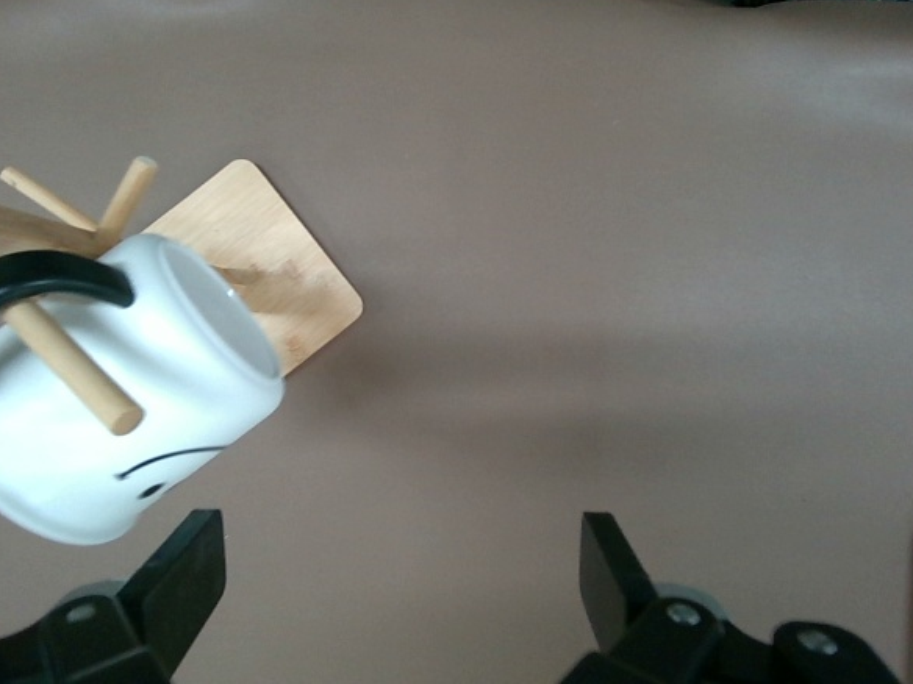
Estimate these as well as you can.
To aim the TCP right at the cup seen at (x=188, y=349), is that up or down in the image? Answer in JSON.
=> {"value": "up"}
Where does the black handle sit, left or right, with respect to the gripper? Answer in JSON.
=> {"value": "left"}
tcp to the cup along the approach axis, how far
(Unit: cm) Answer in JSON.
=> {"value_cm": 4.1}
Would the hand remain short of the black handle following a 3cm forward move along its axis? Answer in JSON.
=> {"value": false}
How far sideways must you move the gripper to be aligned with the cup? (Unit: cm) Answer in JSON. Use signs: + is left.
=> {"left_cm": 7.4}
